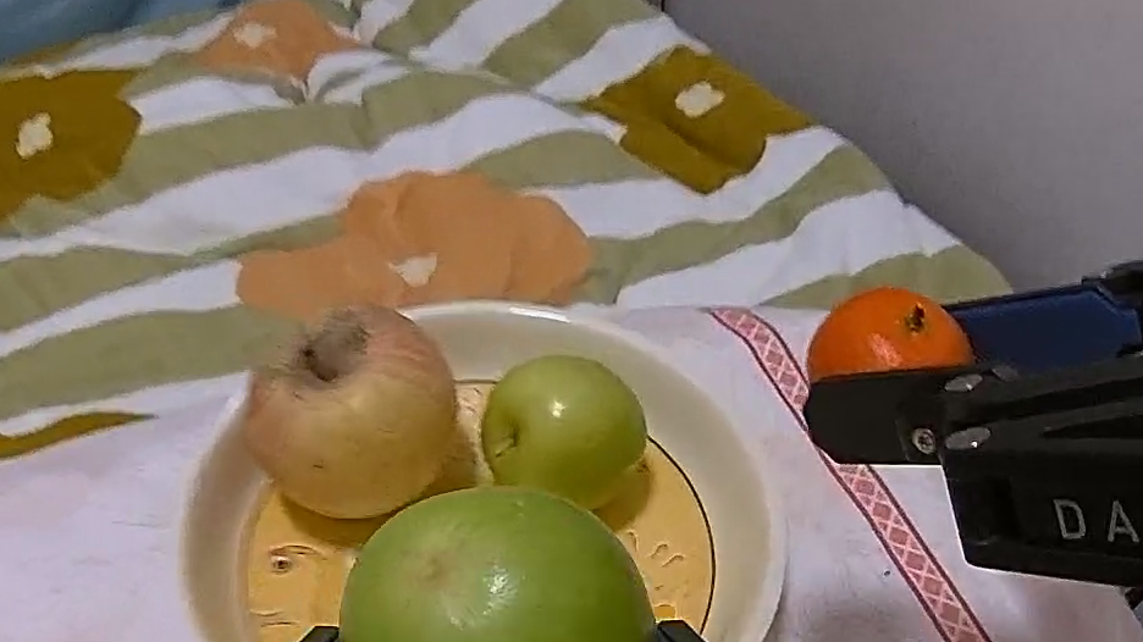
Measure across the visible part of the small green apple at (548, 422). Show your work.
Real span ≈ 5.4 cm
Opposite edges: (486, 405), (644, 449)
Span in pixels = √((644 − 486)² + (449 − 405)²) = 164 px
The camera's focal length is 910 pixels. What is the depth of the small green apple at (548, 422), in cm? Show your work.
Depth = focal length × real span / span in pixels = 910 × 5.4 / 164 = 30.0 cm
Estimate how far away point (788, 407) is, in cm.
36.3
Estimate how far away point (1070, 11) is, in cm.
69.3
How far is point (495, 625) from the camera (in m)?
0.125
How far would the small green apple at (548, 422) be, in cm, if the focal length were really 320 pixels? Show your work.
Depth = focal length × real span / span in pixels = 320 × 5.4 / 164 = 10.5 cm
